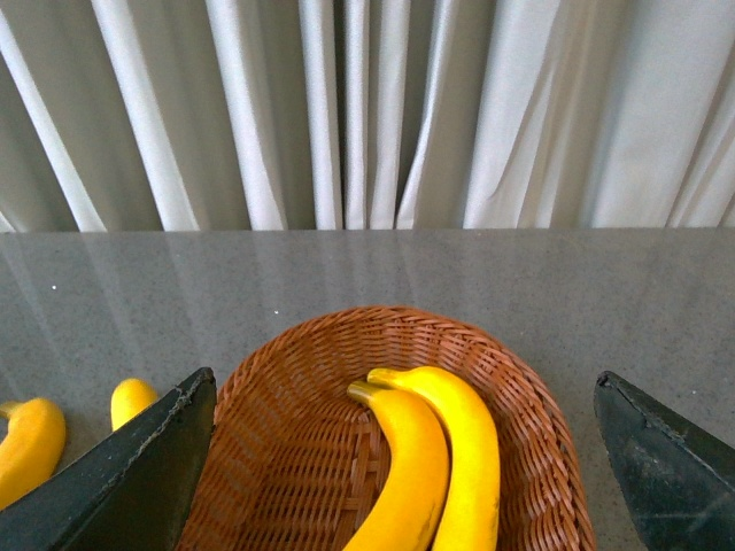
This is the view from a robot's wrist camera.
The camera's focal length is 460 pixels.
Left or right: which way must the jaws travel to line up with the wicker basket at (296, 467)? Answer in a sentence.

In this image, the wicker basket at (296, 467) sits on the gripper's left.

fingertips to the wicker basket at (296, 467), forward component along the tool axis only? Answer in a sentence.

Looking down the gripper's axis, the fingertips are behind the wicker basket at (296, 467) by 142 millimeters.

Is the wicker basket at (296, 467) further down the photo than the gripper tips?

Yes.

